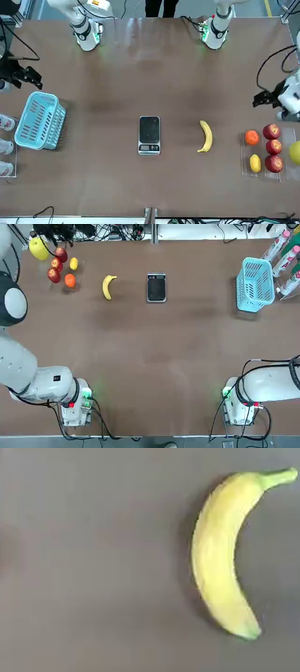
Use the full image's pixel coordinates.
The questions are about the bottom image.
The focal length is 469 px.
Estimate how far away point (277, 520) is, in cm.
46.8
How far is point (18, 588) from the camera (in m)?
0.48
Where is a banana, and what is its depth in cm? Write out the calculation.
Position in the image: (224, 553)
Edge pixels: (217, 623), (252, 472)
Span in the image = sqrt((252 - 217)**2 + (623 - 472)**2) = 155 px
Real span ~ 14.8 cm
Distance from the camera = focal length * real span / span in the image = 469 * 14.8 / 155 = 44.8 cm
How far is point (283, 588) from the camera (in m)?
0.48
